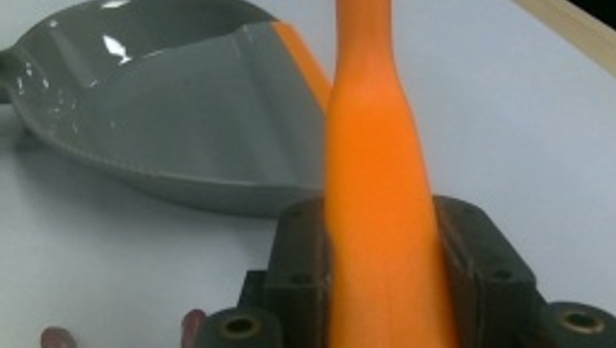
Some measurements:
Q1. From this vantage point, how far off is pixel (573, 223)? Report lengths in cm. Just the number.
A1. 22

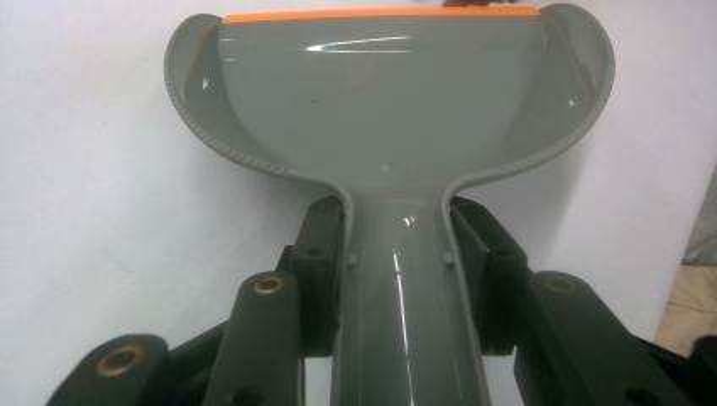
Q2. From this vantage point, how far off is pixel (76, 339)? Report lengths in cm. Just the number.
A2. 14

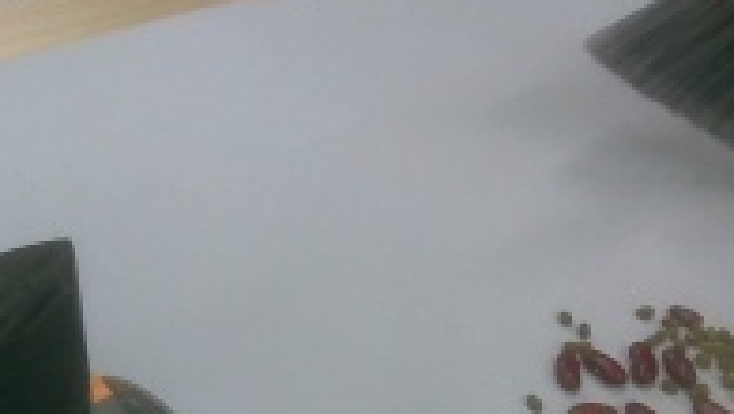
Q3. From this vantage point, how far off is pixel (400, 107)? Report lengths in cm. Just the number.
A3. 38

